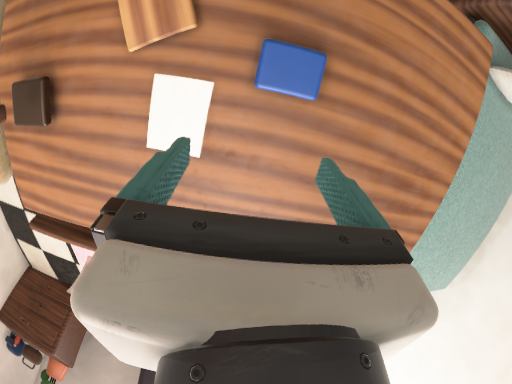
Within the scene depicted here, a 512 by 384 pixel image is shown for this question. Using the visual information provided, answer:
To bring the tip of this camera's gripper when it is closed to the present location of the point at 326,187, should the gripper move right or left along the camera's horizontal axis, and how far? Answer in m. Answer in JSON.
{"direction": "right", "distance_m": 0.055}

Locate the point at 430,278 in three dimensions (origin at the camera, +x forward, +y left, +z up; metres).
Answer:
(1.065, -1.143, -0.567)

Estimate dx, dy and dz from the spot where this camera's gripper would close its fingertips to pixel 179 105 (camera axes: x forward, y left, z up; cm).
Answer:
(13.8, 12.2, 11.1)

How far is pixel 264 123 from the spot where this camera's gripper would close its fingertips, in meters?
0.184

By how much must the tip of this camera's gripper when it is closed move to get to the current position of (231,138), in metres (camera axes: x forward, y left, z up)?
(0.174, 0.040, 0.061)

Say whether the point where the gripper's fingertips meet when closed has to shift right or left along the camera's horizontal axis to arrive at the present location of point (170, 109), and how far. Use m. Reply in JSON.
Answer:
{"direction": "left", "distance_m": 0.138}

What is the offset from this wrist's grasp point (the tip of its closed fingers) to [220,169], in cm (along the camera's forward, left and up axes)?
(20.2, 6.2, 1.2)

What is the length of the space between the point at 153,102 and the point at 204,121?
0.306 ft

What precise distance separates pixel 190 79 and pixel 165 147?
12.4 cm

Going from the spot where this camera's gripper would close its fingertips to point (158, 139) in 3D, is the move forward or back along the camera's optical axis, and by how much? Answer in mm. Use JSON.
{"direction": "forward", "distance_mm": 165}

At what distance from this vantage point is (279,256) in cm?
6.3

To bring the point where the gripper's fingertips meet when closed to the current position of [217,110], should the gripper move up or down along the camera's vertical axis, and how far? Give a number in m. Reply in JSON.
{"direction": "up", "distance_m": 0.102}

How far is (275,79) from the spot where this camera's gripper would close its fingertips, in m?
0.178

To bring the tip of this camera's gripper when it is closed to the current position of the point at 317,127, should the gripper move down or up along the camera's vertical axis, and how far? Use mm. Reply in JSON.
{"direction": "up", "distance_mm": 81}

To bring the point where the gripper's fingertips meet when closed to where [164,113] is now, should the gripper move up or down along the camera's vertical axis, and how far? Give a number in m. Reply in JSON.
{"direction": "up", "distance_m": 0.101}

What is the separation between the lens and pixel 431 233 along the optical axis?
84.1 centimetres

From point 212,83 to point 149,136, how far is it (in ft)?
0.463

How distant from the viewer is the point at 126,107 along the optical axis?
31.8 centimetres

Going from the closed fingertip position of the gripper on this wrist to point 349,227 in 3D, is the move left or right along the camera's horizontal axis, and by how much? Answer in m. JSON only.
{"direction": "right", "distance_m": 0.037}

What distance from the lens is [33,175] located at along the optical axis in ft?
1.201
